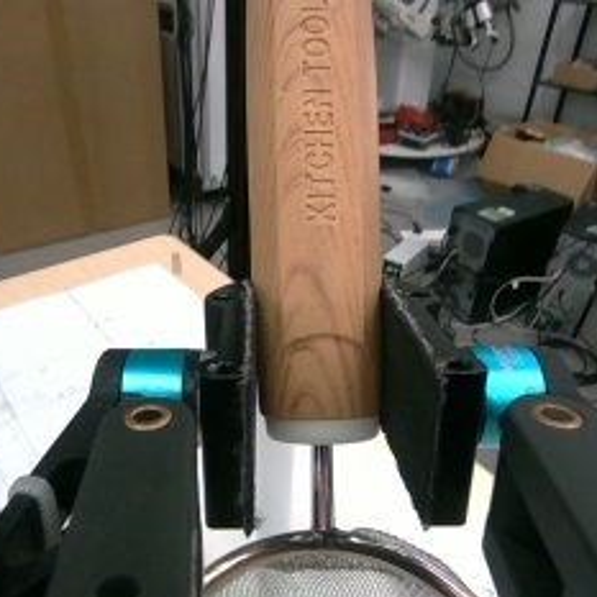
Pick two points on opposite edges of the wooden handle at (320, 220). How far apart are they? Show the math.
Actual size ≈ 2.2 cm
Edges: (252, 222), (378, 219)
Size in pixels = √((378 − 252)² + (222 − 219)²) = 126 px
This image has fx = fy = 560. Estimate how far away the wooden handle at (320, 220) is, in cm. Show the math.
Distance = focal length × actual size / size in pixels = 560 × 2.2 / 126 = 9.8 cm
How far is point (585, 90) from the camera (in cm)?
284.1
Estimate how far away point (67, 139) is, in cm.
207.7
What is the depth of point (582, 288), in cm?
170.5
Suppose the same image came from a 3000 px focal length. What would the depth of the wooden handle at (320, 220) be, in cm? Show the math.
Distance = focal length × actual size / size in pixels = 3000 × 2.2 / 126 = 52.4 cm
